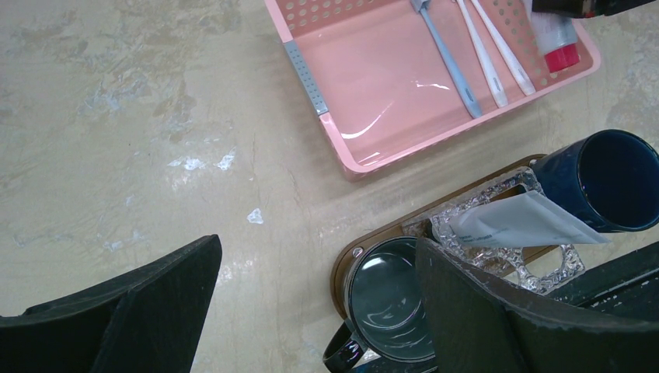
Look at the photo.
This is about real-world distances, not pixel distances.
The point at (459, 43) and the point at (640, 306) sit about 37.3 cm from each other.
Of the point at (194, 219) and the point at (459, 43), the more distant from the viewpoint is the point at (459, 43).
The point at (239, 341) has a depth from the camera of 33.6 cm.
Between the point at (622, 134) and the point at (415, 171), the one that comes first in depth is the point at (622, 134).
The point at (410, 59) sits 41.5 cm from the camera.
